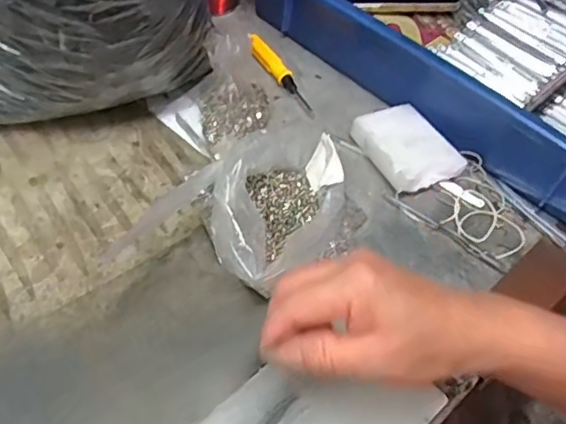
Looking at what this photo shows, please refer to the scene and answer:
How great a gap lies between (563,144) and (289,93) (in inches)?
9.27

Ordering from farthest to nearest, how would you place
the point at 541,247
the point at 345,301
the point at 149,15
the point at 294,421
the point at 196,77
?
the point at 196,77 → the point at 541,247 → the point at 149,15 → the point at 294,421 → the point at 345,301

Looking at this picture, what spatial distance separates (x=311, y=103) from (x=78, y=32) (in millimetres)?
227

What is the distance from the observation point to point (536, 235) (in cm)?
45.7

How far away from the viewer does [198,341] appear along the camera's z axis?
37.4cm

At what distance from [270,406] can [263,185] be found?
16.8 centimetres

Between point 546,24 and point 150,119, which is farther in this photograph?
point 546,24

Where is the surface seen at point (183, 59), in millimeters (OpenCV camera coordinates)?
(-81, -124, 468)

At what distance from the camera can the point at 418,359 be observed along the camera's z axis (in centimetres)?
27.2

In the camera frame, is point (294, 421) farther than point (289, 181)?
No

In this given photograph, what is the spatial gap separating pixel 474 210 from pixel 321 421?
0.22 meters

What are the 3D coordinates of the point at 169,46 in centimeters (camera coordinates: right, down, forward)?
(-8.5, -12.4, 43.1)

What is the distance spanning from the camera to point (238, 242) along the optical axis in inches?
14.61

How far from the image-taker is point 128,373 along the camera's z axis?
357 millimetres

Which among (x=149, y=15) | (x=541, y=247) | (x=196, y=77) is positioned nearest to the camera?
(x=149, y=15)

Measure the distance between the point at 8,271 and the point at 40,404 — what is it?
97 millimetres

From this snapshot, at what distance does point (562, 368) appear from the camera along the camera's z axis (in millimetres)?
274

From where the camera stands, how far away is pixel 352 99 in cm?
53.7

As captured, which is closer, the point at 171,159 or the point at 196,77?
the point at 171,159

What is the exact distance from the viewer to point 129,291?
0.39m

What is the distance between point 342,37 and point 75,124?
0.25 metres

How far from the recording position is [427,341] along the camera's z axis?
10.65 inches

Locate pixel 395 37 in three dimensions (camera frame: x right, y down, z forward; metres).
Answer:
(0.094, -0.145, 0.481)
